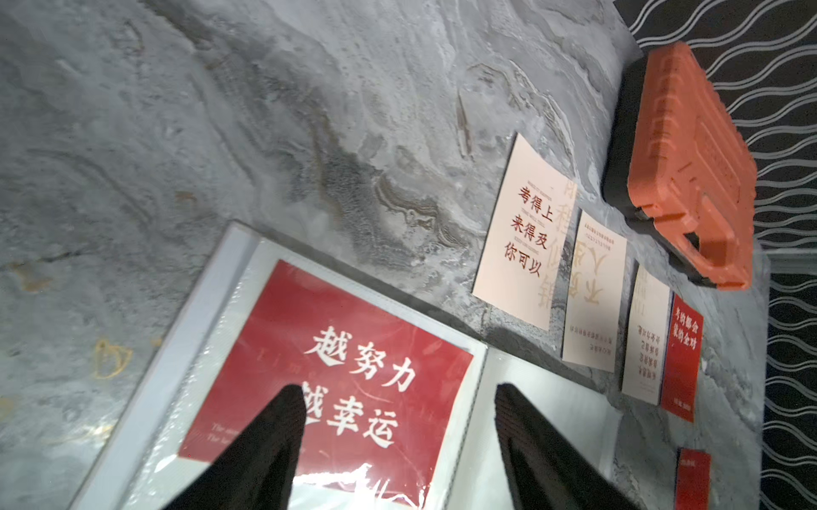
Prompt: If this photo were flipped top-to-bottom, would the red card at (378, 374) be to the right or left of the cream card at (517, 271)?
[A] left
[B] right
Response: A

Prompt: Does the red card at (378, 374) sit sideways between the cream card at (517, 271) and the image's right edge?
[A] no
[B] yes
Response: A

